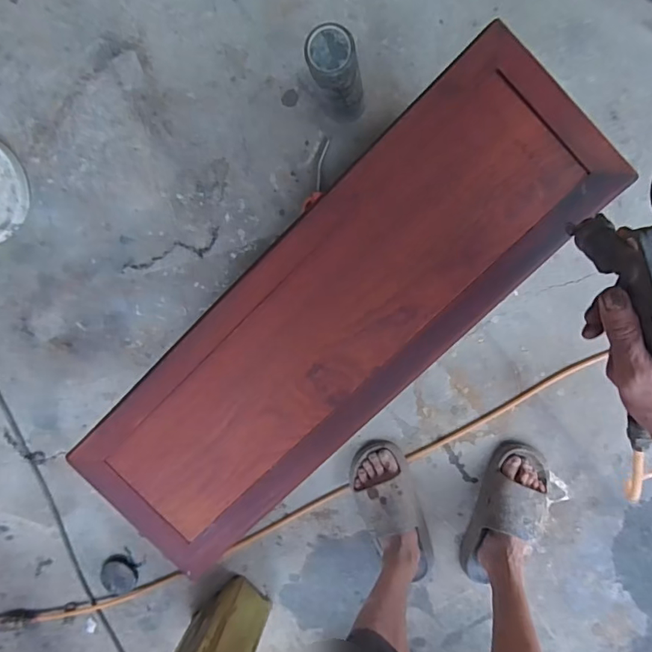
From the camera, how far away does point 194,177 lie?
0.86 meters

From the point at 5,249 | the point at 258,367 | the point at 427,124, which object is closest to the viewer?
the point at 427,124

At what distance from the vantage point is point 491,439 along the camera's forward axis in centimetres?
85.9

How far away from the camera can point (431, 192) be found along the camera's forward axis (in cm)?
49.2

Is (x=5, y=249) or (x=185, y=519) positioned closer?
(x=185, y=519)

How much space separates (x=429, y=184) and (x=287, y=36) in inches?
19.57

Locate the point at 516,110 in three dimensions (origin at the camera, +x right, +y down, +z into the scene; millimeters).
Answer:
(197, -222, 471)

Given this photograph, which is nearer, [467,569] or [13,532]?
[467,569]

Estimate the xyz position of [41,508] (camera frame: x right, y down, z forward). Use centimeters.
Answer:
(-57.2, 36.9, 98.9)

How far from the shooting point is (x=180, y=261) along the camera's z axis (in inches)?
35.09

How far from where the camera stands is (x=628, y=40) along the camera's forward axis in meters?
0.73

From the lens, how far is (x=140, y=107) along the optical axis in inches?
33.56

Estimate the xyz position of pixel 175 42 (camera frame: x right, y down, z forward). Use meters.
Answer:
(-0.261, -0.495, 0.835)

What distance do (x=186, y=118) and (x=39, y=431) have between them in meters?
0.67

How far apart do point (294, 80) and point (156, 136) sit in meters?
0.27

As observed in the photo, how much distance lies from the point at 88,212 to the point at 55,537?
0.66m

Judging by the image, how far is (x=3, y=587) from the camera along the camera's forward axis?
103.3 centimetres

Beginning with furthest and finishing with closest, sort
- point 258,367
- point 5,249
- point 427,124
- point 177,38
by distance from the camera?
point 5,249 → point 177,38 → point 258,367 → point 427,124

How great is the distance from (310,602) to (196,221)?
779 mm

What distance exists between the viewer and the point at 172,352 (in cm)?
56.3

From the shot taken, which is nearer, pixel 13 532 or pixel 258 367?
pixel 258 367

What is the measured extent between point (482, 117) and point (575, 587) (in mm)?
884

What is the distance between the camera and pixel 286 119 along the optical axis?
0.83m
